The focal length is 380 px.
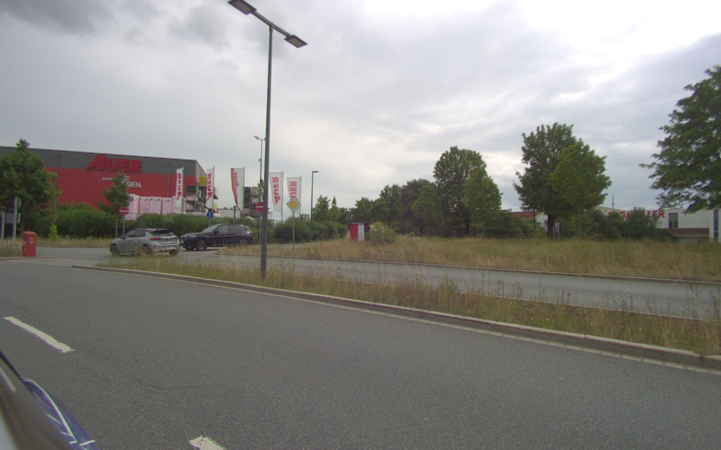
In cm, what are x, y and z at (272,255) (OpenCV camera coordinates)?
(-428, 142, 1817)

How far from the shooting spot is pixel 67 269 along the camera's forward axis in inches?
523

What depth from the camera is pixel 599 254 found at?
15.7 metres

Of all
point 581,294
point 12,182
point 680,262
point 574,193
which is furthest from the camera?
point 12,182

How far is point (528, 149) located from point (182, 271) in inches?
1395

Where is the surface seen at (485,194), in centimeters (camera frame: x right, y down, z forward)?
(1286, -304, 3881)

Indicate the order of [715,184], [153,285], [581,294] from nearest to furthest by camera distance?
[581,294] < [153,285] < [715,184]

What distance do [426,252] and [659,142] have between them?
803 inches

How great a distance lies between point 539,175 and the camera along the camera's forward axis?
123ft

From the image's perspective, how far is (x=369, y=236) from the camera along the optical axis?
1030 inches

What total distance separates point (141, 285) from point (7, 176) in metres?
39.7

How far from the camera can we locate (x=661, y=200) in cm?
2622

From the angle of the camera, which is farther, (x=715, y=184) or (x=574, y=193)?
(x=574, y=193)

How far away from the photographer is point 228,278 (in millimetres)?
9594

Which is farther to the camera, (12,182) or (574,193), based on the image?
(12,182)

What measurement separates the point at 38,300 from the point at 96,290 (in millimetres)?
1219

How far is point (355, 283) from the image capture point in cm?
1017

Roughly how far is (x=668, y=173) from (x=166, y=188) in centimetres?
5730

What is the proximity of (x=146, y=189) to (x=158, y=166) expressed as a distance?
146 inches

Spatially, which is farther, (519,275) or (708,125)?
(708,125)

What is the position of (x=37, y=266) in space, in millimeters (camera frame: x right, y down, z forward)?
(-12501, 1565, 14366)

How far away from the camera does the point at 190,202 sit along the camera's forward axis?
4685cm

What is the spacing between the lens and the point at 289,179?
135ft
